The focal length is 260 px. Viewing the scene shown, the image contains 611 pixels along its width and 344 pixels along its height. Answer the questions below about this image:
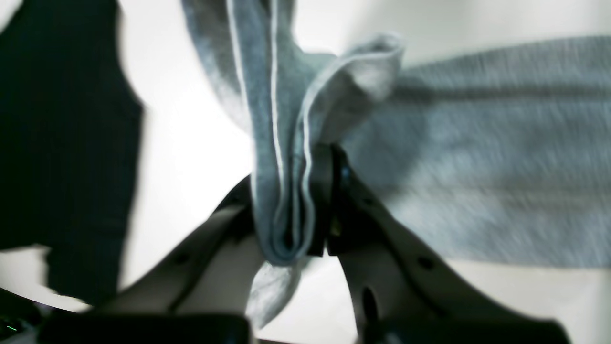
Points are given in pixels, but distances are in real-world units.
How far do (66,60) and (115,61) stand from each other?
0.091 metres

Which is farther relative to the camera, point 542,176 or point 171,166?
point 171,166

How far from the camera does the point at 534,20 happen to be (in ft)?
0.648

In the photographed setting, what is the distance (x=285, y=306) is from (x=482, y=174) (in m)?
0.235

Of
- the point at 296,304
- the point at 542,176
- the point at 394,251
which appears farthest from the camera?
the point at 296,304

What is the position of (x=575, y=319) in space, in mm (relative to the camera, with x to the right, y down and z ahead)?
(224, 123, 214)

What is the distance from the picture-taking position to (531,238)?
214mm

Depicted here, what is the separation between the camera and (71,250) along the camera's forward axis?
1.268 feet

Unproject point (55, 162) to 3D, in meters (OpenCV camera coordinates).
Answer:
(-0.371, -0.018, 0.371)

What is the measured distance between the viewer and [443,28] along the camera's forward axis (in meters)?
0.216

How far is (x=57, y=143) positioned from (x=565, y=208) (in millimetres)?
594

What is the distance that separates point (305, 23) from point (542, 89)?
0.209 metres

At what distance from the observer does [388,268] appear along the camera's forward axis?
67 mm

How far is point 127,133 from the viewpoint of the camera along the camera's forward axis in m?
0.327

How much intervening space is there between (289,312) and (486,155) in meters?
0.249

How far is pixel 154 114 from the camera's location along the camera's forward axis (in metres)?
0.311

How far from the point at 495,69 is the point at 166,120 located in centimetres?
33.7

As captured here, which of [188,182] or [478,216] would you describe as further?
[188,182]

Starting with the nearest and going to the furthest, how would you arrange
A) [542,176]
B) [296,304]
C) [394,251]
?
[394,251], [542,176], [296,304]

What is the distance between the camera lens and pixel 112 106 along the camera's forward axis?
328mm

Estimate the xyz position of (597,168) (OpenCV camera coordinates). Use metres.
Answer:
(0.222, -0.004, 0.196)

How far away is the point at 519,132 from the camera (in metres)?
0.208
